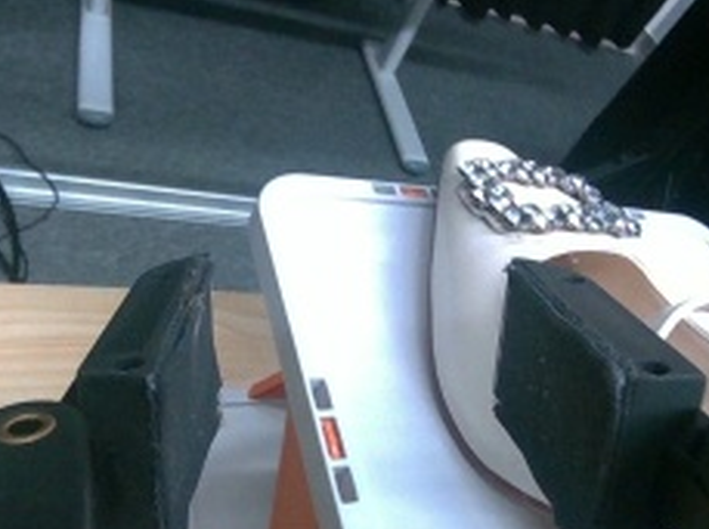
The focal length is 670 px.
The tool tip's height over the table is twenty-four centimetres.
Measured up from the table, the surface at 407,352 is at seventeen centimetres.
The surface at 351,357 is seventeen centimetres above the table.
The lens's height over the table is thirty-two centimetres.
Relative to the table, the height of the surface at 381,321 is seventeen centimetres.
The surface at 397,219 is seventeen centimetres above the table.
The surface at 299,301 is seventeen centimetres above the table.
